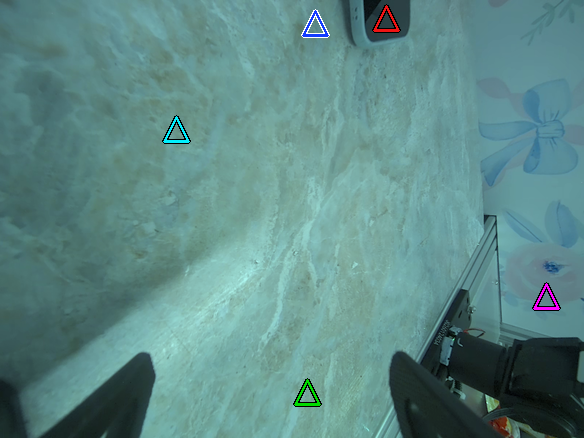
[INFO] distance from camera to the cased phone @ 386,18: 0.217 m
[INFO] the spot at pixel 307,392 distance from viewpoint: 0.195 m
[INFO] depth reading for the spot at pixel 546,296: 0.555 m
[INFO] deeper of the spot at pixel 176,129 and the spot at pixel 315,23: The spot at pixel 315,23
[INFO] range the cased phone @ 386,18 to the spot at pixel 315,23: 0.078 m
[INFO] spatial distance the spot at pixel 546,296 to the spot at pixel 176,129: 0.753 m
